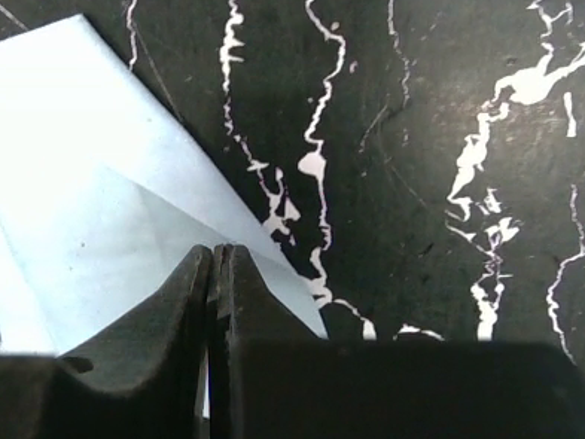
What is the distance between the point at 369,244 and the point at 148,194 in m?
0.065

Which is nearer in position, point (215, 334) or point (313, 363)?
point (313, 363)

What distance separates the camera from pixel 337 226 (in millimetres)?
165

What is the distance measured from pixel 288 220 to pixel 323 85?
40mm

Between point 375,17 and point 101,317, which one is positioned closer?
point 375,17

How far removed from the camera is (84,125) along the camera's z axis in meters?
0.159

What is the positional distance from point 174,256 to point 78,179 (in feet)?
0.120

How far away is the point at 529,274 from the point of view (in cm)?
16.6

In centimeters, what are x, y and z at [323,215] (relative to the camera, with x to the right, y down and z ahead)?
(0.8, -0.1, 16.4)

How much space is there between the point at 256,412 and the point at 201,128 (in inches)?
5.14

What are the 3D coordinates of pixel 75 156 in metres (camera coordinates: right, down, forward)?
(-0.063, -0.018, 0.164)

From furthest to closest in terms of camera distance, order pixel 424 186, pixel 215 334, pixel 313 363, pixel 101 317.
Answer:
pixel 101 317
pixel 424 186
pixel 215 334
pixel 313 363

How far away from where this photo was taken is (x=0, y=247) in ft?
0.595

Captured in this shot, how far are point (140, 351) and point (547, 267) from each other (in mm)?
123

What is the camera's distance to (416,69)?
14.4 cm

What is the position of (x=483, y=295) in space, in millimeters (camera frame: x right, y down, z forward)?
(53, 21, 170)

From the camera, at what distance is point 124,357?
74 mm

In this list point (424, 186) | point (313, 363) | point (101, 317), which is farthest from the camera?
point (101, 317)

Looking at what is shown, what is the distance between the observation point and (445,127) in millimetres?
149

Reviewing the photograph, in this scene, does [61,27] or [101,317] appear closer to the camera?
[61,27]

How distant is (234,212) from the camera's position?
167 millimetres

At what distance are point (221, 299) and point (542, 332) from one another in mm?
110

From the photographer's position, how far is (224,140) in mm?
157
